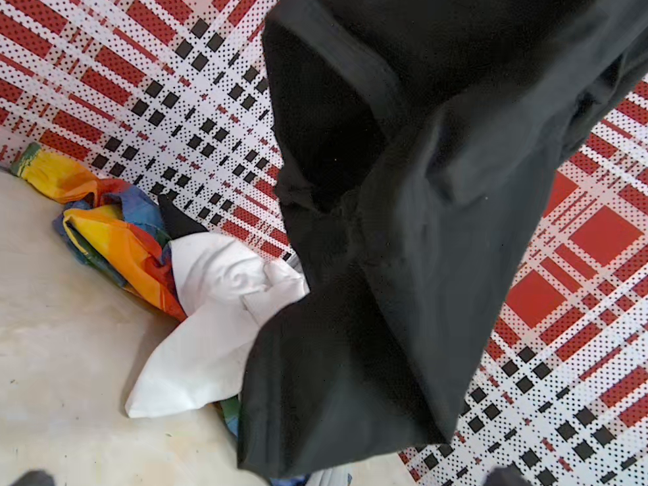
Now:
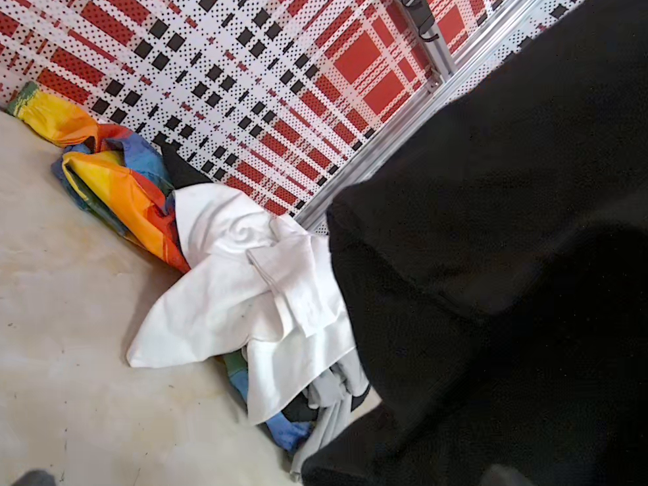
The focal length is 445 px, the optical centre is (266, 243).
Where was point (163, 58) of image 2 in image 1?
[159, 115]
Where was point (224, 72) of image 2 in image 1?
[217, 124]
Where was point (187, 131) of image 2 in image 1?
[183, 180]
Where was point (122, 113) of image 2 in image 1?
[120, 167]
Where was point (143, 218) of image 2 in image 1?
[141, 270]
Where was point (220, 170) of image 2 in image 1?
[216, 216]
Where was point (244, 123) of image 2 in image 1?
[238, 170]
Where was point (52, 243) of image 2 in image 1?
[53, 298]
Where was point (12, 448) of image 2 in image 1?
out of view
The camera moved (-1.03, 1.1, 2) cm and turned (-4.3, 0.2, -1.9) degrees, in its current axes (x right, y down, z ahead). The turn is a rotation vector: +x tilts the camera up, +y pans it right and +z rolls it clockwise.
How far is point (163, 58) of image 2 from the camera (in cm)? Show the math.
Same point in image 1: (159, 115)
Lens distortion: small, but non-square pixels can throw off triangulation
Depth by eye ≈ 63.0 cm
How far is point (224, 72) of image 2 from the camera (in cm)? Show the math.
Same point in image 1: (217, 124)
Lens distortion: small, but non-square pixels can throw off triangulation
Depth by eye ≈ 68.7 cm
